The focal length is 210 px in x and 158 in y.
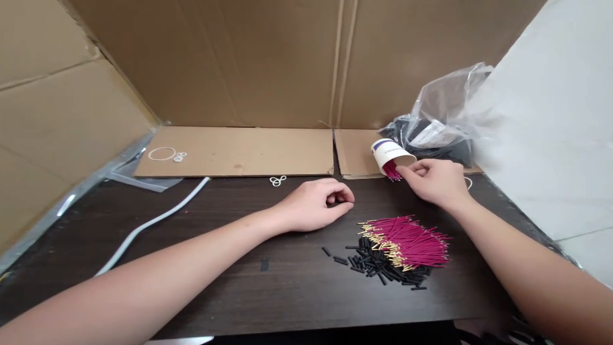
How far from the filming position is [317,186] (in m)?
0.318

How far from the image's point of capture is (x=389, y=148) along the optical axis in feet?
1.348

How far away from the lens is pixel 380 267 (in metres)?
0.274

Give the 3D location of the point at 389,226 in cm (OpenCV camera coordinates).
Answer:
(13.6, 11.8, 32.8)

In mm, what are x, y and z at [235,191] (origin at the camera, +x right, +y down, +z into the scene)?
(-128, 46, 412)

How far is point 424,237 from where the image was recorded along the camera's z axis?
0.302 meters

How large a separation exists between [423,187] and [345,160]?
0.187 meters

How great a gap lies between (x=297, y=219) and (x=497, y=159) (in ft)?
1.468

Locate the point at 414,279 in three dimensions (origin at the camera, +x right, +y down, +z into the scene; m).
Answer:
(0.145, 0.191, 0.254)

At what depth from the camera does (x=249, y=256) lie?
0.305 m

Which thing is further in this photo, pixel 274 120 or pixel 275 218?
pixel 274 120

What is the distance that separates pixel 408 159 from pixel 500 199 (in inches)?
8.60

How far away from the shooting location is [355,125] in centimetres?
54.5

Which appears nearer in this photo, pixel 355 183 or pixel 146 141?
pixel 355 183

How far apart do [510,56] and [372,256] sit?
52.2 centimetres

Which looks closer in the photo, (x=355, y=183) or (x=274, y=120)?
(x=355, y=183)

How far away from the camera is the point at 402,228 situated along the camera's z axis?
31.9 cm

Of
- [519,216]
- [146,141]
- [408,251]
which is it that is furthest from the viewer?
[146,141]

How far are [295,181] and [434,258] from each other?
295 millimetres

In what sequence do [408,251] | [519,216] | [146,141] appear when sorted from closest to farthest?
1. [408,251]
2. [519,216]
3. [146,141]

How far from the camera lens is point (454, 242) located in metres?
0.302

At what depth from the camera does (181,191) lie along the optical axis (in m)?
0.410

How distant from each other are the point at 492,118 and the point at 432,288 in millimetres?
434
